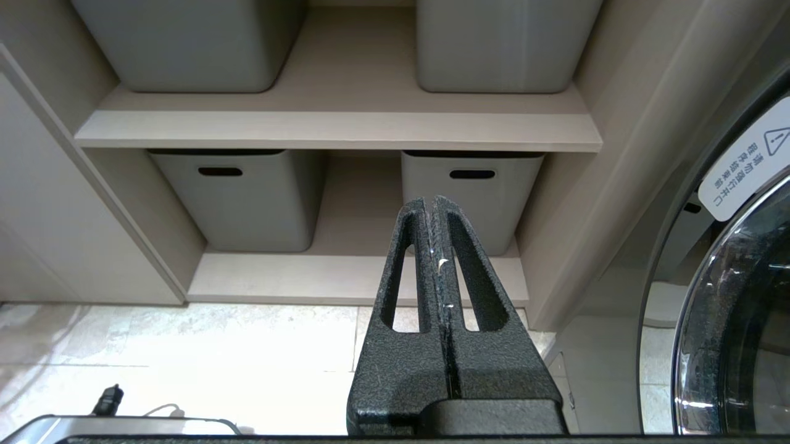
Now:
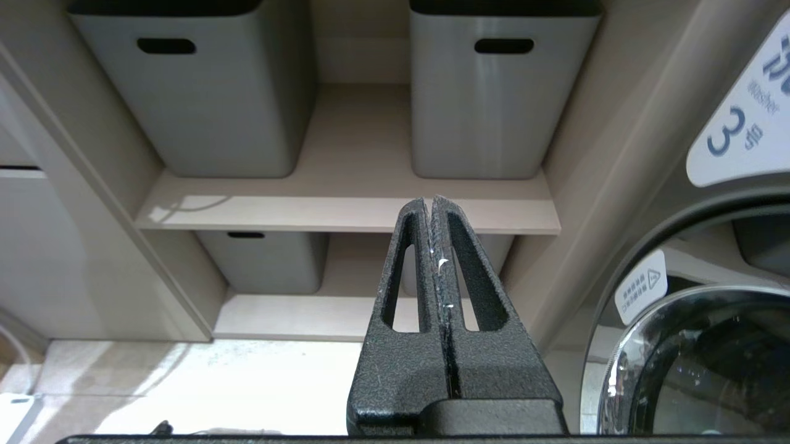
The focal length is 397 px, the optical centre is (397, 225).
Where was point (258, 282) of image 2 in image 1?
[240, 237]
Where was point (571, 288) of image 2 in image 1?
[615, 219]
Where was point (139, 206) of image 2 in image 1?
[83, 122]
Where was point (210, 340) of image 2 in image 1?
[183, 304]
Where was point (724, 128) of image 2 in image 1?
out of view
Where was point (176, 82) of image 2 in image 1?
out of view
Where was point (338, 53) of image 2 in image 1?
out of view
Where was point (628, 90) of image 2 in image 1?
out of view
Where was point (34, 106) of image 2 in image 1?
out of view
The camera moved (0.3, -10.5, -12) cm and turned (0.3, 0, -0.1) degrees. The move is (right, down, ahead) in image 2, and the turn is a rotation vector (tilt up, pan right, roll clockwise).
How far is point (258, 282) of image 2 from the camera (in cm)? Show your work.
Same point in image 1: (240, 237)
Lens distortion: small
With the camera's turn undone = (240, 237) rotated by (-0.3, 0, 0.1) degrees = (240, 239)
Disparity in y = 239 - 282 = -43 px
Pixels from centre = 239 - 225 = 14 px
Depth = (focal length · move down - pixels from centre · move ahead) / disparity = (397 · (-10.5) - 14 · (-12)) / (-43) = (-4168.5 - (-168)) / (-43) = -4000.5 / (-43) = 93.0 cm
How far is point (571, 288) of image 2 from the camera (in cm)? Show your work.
Same point in image 1: (615, 219)
Lens distortion: small
With the camera's turn undone = (615, 219) rotated by (-0.3, 0, 0.1) degrees = (615, 221)
Disparity in y = 221 - 288 = -67 px
Pixels from centre = 221 - 225 = -4 px
Depth = (focal length · move down - pixels from centre · move ahead) / disparity = (397 · (-10.5) - (-4) · (-12)) / (-67) = (-4168.5 - 48) / (-67) = -4216.5 / (-67) = 62.9 cm
